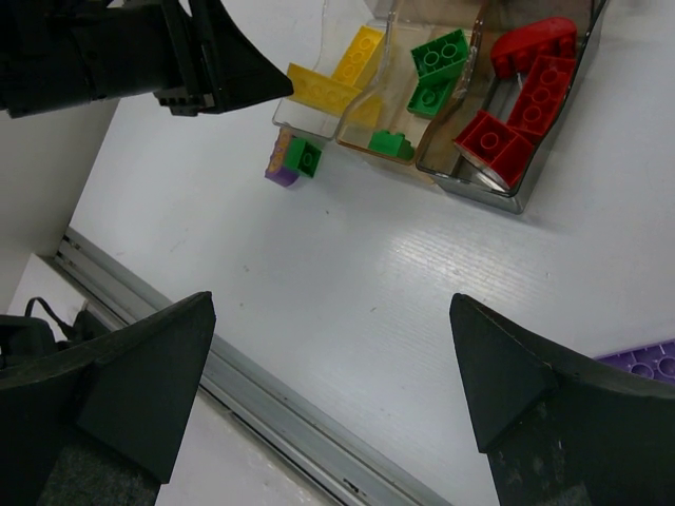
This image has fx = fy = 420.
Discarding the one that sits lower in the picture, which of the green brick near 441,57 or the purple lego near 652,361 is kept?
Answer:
The green brick.
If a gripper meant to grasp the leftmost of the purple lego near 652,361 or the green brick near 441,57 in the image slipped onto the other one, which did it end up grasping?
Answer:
The purple lego.
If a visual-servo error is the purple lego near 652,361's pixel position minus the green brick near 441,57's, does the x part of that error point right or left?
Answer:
Right.
